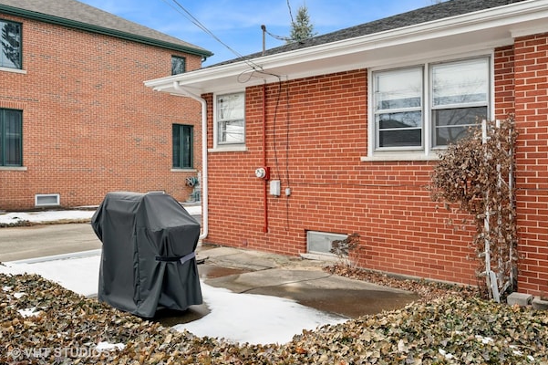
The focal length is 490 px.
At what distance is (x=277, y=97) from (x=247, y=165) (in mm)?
1444

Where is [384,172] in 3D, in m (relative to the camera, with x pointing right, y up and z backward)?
(1.64, 0.14, -7.28)

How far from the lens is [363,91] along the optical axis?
24.7 ft

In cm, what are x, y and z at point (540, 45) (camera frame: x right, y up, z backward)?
(306, 158, -563)

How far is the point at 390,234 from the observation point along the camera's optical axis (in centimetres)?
723

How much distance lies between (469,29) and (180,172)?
16947mm

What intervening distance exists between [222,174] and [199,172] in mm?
12203

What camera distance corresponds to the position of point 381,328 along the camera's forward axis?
165 inches

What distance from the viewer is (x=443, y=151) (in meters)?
6.61

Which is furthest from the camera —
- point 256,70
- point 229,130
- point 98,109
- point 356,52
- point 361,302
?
point 98,109

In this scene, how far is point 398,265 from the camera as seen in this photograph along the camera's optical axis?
7.13m

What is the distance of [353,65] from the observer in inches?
298

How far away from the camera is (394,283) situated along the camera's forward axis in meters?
6.74

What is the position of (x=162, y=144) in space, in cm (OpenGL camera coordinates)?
(-473, 161, -2081)

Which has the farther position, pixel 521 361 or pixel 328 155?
pixel 328 155

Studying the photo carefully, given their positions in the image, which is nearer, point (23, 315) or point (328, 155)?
point (23, 315)

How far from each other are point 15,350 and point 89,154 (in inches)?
615

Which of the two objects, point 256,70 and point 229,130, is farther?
point 229,130

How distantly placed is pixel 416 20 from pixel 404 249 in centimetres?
350

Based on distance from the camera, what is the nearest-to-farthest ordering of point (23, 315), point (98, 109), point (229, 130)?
1. point (23, 315)
2. point (229, 130)
3. point (98, 109)

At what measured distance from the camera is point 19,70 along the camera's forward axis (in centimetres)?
1663

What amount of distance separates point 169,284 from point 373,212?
354cm

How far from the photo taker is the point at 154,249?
5021 mm
